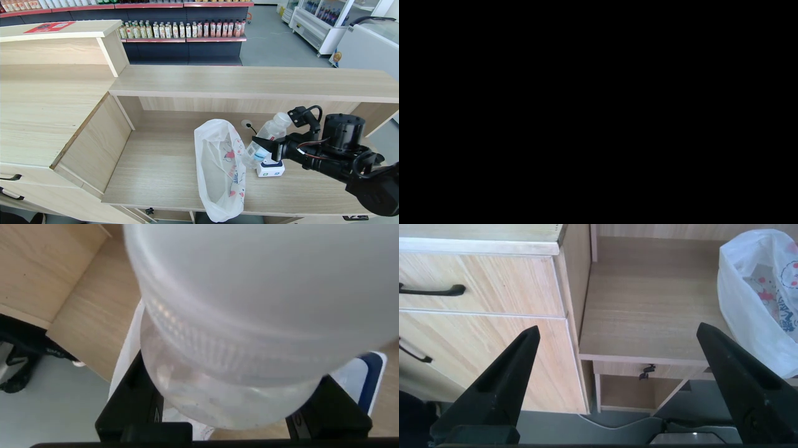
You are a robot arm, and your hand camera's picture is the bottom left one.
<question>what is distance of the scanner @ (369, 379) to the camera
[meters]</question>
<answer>0.23 meters</answer>
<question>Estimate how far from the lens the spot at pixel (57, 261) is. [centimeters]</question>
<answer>51 centimeters</answer>
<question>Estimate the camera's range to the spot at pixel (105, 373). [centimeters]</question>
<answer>44 centimeters</answer>
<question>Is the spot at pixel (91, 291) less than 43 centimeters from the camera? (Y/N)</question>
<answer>N</answer>
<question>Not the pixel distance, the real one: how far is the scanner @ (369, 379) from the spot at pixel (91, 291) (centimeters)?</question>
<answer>61 centimeters</answer>
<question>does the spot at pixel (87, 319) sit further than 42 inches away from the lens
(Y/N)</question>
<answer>N</answer>
